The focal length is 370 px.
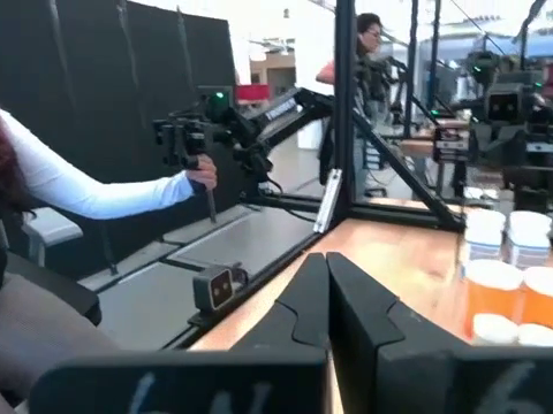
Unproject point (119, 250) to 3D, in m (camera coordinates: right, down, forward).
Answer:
(-1.101, 0.304, 2.681)

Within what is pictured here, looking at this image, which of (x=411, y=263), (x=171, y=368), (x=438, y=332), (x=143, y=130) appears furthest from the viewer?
(x=143, y=130)

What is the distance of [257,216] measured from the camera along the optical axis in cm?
360.8

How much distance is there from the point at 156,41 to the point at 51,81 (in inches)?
32.65

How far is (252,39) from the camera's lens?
4.481 meters

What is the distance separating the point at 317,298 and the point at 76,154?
254.6 centimetres

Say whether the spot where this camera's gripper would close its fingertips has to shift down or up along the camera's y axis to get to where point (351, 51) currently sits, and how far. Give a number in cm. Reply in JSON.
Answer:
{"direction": "up", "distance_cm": 33.1}

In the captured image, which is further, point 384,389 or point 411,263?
point 411,263

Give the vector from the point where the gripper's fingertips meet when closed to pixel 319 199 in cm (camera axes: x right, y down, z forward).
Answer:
(9.3, -3.8, 82.7)

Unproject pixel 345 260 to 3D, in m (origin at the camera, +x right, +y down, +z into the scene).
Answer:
(0.017, 0.014, 0.095)

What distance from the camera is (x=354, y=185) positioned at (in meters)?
0.852

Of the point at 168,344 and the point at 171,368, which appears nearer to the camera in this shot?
the point at 171,368

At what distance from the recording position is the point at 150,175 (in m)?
2.774

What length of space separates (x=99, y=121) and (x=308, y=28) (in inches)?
104.23

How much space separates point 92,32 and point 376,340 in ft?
8.904

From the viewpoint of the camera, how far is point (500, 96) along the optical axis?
1.670ft

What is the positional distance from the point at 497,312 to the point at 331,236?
431 millimetres

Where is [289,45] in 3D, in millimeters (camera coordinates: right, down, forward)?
(159, -1892, 4379)

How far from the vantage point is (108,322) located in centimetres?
201.5

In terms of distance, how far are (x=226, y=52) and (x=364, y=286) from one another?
11.529 feet

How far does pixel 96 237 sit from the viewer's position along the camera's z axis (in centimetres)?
249.1

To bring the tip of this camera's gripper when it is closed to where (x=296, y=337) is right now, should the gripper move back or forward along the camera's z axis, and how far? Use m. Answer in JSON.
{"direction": "back", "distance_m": 0.049}

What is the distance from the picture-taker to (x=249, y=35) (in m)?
4.468

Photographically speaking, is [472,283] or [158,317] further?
[158,317]

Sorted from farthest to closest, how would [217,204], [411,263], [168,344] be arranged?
[217,204] > [411,263] > [168,344]

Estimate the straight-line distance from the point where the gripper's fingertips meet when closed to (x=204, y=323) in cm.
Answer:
38.6

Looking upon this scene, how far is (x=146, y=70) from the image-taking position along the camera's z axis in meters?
2.635
